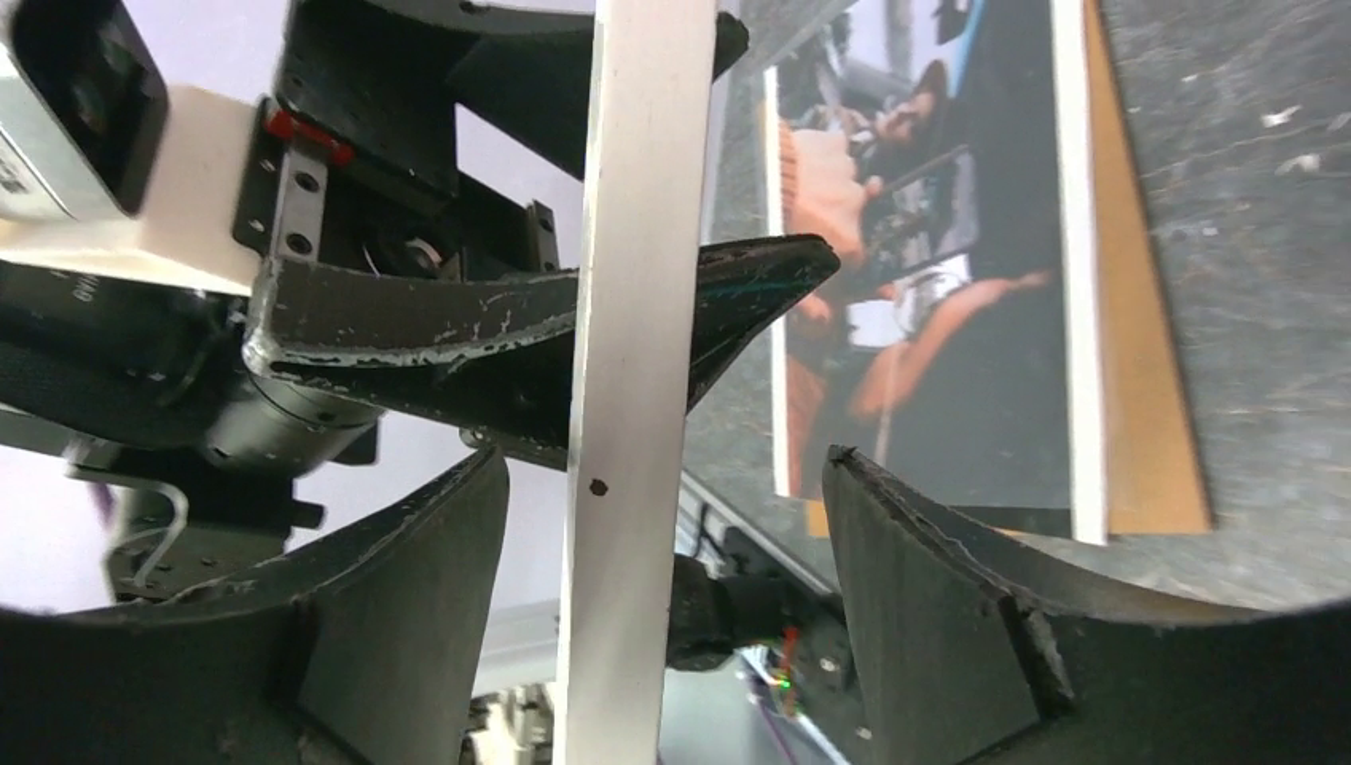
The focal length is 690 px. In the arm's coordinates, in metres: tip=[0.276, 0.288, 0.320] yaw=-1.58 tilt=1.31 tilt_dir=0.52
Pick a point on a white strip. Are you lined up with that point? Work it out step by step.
White strip: at (653, 35)
Going straight down, the gripper lands at: (1312, 454)
Gap right in the image ≈ 0.025 m (measured in the arm's xy plane; from this camera angle, the point appears left of the landing spot)
Gap up in the image ≈ 0.079 m
Image right, in the arm's axes = (cos(yaw), sin(yaw)) = (cos(-1.58), sin(-1.58)) = (-0.009, -1.000)
Image up, in the arm's axes = (-sin(yaw), cos(yaw)) = (1.000, -0.009)
Move = gap right × image right + gap up × image up = 0.025 × (-0.009, -1.000) + 0.079 × (1.000, -0.009) = (0.079, -0.026) m
Target = tip + move = (0.276, 0.288) + (0.079, -0.026) = (0.355, 0.262) m
Distance to move = √(0.079² + (-0.026)²) = 0.083 m
Lined up (within 0.02 m)? 0.083 ≥ 0.02, so no
